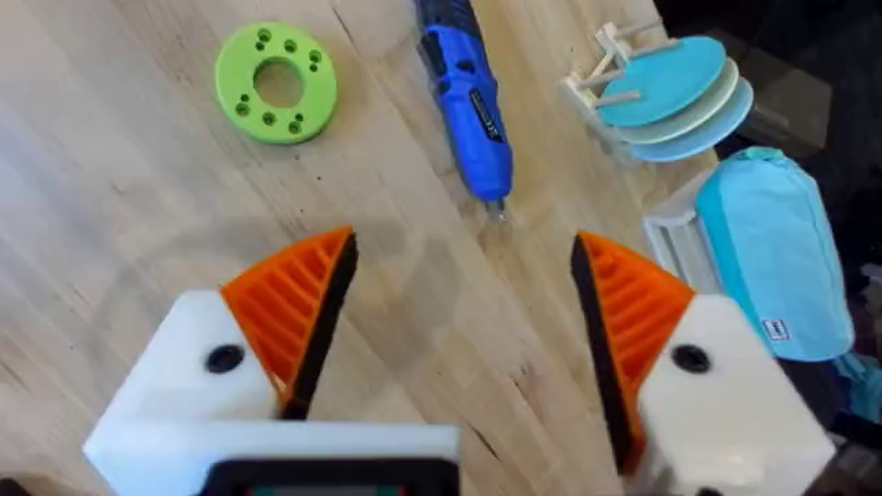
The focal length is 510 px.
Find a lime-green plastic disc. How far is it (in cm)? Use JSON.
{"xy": [265, 43], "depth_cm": 38.4}
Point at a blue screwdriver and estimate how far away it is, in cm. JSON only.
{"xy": [451, 43], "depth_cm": 42.0}
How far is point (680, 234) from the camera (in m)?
0.54
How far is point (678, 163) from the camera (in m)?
0.58
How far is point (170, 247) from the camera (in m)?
0.38
